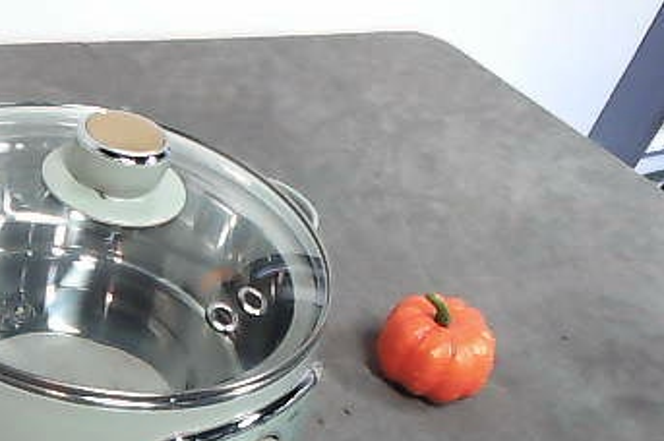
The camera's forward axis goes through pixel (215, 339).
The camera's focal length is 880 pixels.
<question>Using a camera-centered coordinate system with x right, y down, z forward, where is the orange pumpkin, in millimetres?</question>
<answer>151, 0, 600</answer>
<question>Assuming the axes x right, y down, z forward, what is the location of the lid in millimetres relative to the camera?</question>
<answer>-81, -54, 537</answer>
